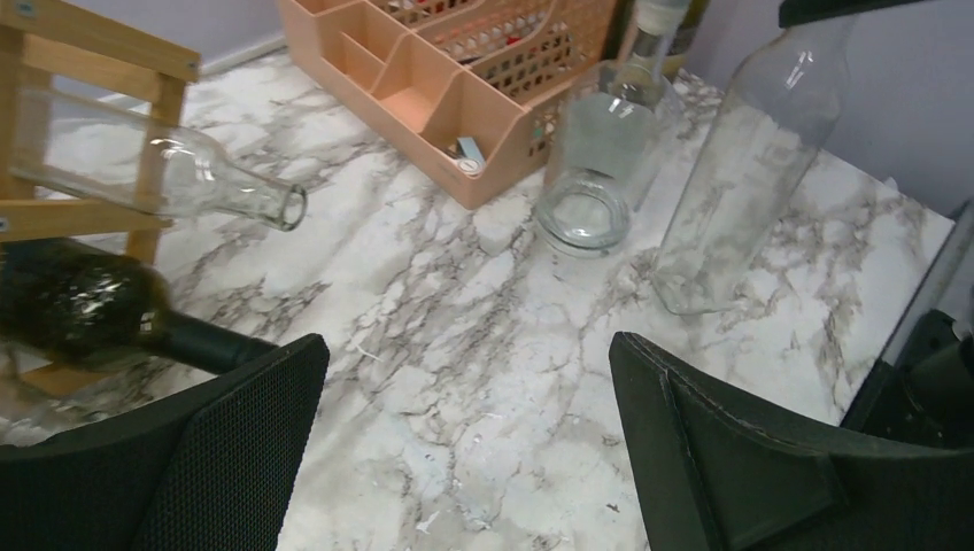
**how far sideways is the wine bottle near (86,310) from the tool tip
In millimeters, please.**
224 left

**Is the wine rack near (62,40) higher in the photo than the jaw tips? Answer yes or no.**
yes

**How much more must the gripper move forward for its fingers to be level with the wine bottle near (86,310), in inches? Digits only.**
3.5

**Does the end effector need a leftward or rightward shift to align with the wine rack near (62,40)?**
left

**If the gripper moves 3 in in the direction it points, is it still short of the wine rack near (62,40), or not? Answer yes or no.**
yes

